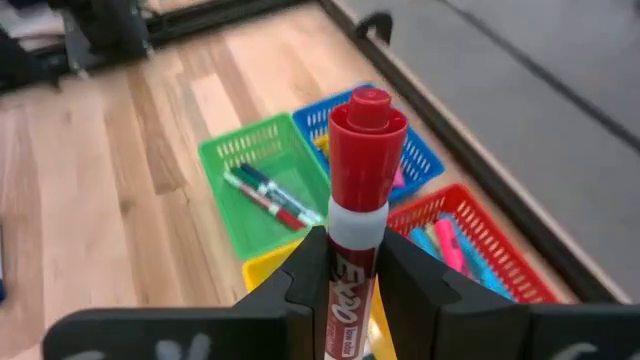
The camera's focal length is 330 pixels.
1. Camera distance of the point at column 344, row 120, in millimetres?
Depth: 74 mm.
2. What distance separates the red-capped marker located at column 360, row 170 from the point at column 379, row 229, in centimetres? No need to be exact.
Around 2 cm, point to point.
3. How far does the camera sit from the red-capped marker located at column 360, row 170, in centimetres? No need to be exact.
The red-capped marker located at column 360, row 170 sits about 7 cm away.
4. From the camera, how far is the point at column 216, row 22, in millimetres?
About 558 mm from the camera.
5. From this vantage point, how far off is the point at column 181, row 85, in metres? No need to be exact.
The camera is 0.49 m from the point at column 181, row 85.
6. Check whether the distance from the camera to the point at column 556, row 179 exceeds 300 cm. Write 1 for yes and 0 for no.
0
